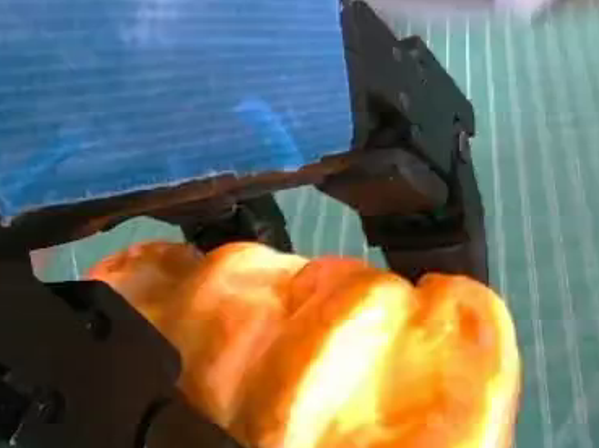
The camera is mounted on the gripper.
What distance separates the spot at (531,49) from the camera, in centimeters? 33.2 cm
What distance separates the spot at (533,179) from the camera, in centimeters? 26.2 cm
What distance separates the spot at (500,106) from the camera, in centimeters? 30.3 cm
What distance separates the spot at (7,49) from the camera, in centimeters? 5.7 cm
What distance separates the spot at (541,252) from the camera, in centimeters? 23.3 cm
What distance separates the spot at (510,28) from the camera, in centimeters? 35.3 cm
